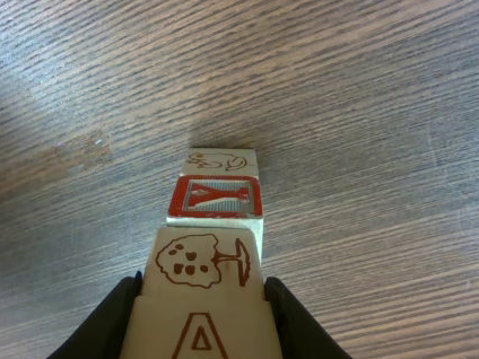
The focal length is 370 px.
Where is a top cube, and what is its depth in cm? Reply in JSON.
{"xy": [209, 162], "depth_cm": 15.0}
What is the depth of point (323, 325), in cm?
20.1
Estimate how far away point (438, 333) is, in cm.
19.7
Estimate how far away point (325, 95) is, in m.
0.153
